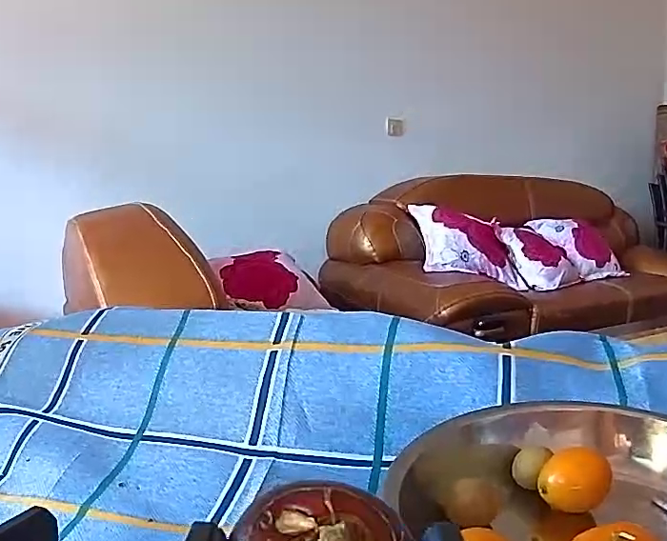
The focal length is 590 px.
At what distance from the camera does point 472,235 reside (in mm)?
2507

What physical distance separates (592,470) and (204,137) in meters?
2.483

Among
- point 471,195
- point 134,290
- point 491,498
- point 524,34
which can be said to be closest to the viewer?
point 491,498

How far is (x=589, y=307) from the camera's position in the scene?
7.871ft

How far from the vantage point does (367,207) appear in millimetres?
2791

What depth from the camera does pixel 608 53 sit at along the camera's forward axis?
11.967 ft

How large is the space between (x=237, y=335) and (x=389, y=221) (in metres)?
2.286

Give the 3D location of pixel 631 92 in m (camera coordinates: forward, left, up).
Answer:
(3.792, -2.153, 1.400)

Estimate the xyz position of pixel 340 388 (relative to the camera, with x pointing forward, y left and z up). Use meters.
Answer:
(0.374, -0.005, -0.076)

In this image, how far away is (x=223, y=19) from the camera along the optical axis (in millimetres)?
2504

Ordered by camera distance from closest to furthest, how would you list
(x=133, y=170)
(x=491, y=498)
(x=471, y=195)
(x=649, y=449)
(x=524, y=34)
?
(x=491, y=498), (x=649, y=449), (x=133, y=170), (x=471, y=195), (x=524, y=34)

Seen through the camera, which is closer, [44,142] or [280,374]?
[280,374]

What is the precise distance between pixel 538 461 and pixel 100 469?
264 mm

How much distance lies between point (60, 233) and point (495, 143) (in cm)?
236.1

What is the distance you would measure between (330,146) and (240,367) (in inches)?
99.46

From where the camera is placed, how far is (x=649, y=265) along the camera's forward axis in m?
3.085

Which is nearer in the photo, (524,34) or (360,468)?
(360,468)

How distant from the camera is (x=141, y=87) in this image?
7.815 ft

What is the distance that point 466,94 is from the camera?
3143 mm

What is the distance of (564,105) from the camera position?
349.4 centimetres

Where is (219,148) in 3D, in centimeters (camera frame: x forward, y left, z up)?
(258.2, 50.4, 56.4)

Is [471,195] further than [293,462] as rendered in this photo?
Yes

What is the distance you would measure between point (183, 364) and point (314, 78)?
254.8 centimetres
